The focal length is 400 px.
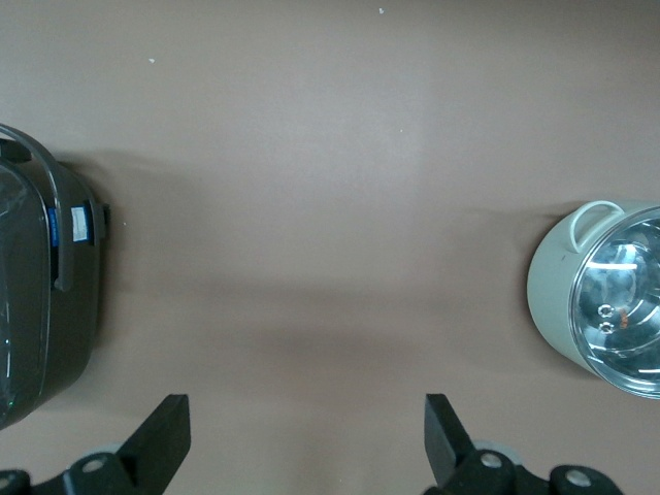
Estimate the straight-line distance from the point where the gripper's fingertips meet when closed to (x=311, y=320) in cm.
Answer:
45.9

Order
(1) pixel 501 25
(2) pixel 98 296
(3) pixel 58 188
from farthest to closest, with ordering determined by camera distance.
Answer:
1. (2) pixel 98 296
2. (1) pixel 501 25
3. (3) pixel 58 188

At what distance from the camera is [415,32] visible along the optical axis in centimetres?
56.8

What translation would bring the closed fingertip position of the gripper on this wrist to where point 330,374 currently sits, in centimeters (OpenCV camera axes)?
(0.6, 13.2, 46.6)

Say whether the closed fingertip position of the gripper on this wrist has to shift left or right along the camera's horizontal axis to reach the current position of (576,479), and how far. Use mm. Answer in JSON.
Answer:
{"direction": "right", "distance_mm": 69}

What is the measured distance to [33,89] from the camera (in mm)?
586

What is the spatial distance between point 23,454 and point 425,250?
734 mm

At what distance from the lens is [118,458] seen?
0.105m

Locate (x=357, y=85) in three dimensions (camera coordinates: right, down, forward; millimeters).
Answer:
(35, -242, 578)

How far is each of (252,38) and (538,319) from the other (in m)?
0.577

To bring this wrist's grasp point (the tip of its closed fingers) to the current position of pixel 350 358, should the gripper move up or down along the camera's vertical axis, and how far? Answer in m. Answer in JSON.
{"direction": "down", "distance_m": 0.105}

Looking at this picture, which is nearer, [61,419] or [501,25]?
[501,25]

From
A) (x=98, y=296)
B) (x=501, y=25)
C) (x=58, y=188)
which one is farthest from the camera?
(x=98, y=296)

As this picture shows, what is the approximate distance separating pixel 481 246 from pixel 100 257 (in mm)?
584

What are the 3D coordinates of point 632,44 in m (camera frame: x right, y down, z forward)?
(0.425, -0.294, 0.564)

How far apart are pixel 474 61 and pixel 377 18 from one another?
15.2 centimetres

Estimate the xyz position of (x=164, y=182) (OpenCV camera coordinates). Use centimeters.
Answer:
(-25.4, -10.5, 60.0)

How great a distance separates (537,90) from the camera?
574mm

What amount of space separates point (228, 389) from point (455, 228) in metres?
0.435

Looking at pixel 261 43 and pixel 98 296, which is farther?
pixel 98 296

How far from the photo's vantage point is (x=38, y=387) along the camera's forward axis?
498 mm

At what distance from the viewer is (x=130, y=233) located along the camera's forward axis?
2.001ft

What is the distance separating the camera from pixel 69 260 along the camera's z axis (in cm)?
49.4

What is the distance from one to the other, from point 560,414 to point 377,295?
0.351 m

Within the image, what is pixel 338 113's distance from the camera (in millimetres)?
583

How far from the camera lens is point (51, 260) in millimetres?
486

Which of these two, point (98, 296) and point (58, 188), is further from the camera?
point (98, 296)
